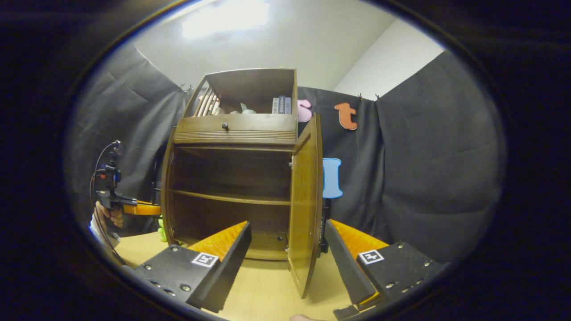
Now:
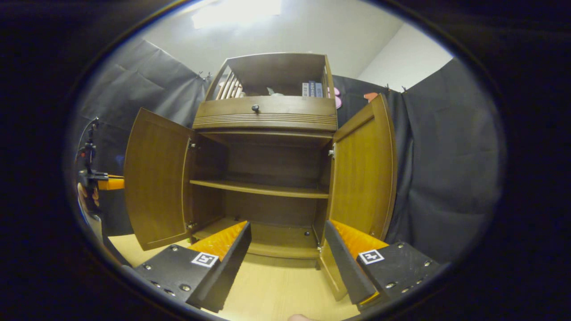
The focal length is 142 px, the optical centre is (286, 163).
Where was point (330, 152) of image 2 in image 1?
[289, 164]
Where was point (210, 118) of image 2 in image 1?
[187, 134]
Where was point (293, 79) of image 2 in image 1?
[267, 93]
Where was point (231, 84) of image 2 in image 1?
[209, 98]
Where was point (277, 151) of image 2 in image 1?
[249, 162]
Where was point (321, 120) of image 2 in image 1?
[282, 135]
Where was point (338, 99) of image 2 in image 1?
[308, 112]
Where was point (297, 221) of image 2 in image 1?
[271, 227]
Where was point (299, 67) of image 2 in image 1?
[271, 82]
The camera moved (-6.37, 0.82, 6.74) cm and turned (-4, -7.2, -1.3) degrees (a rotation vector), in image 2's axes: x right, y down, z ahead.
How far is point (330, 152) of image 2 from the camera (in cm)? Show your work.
Same point in image 1: (289, 164)
Lens distortion: small
Without the rotation = (289, 164) rotated by (4, 7.2, 1.3) degrees = (307, 154)
Parallax in x = 307 − 330 = -23 px
Pixels from centre = 307 − 286 = 21 px
Depth = (focal length × move right − pixels from centre × move ahead) / parallax = (142 × (-6.37) − 21 × 6.74) / (-23) = (-904.54 − 141.54) / (-23) = -1046.08 / (-23) = 45.5 cm
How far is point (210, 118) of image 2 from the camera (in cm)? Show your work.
Same point in image 1: (187, 134)
Lens distortion: too large to triangulate
Estimated depth ≈ 45.3 cm
